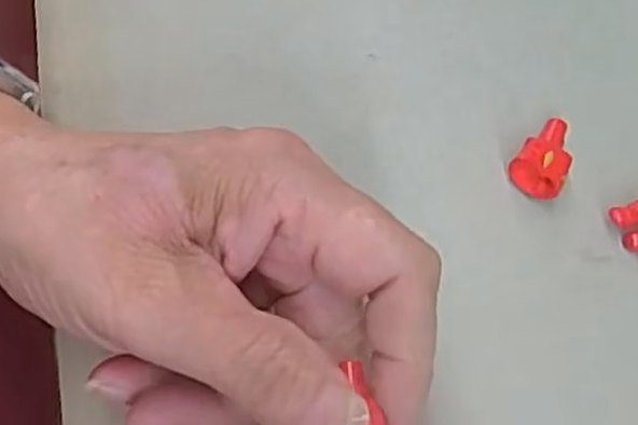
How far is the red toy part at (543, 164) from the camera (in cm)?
24.5
